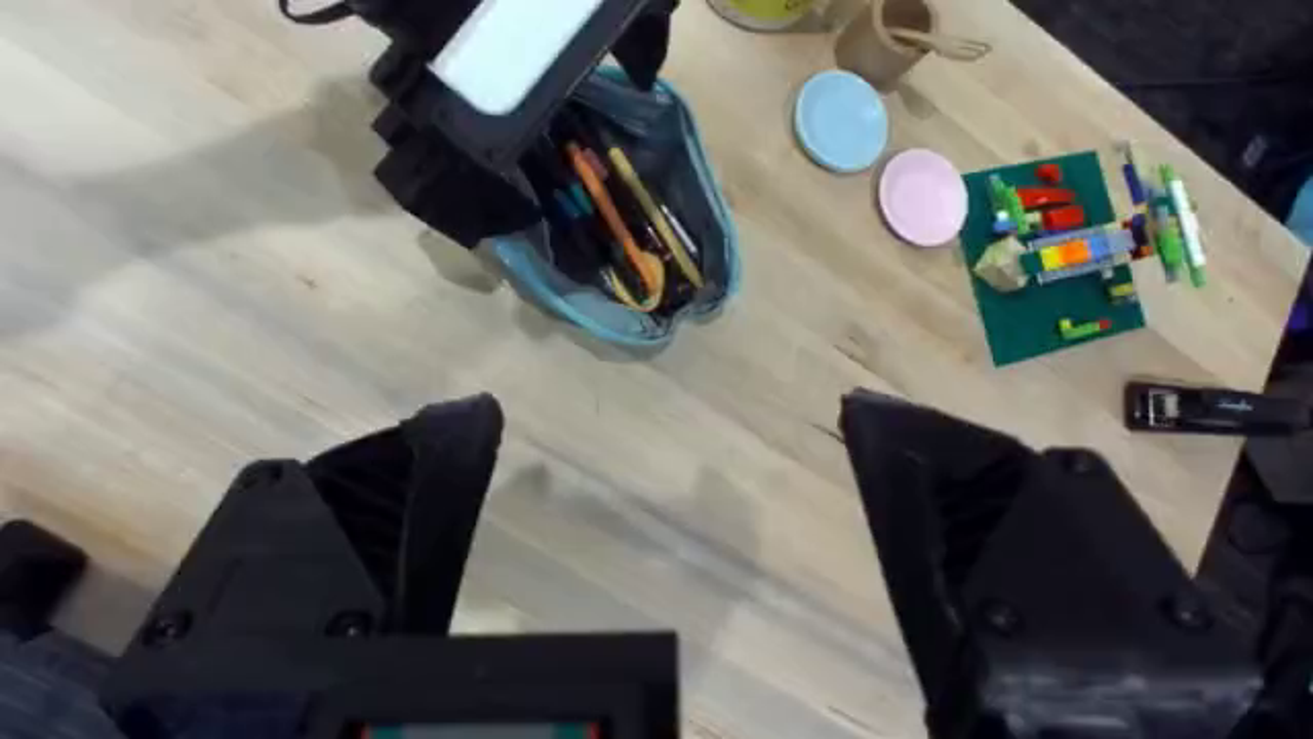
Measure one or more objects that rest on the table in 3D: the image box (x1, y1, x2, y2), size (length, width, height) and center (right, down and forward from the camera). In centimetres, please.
- light blue round lid: [794, 70, 888, 174]; [7.6, 7.5, 1.5]; [14.2, -19.2, 58.4] cm

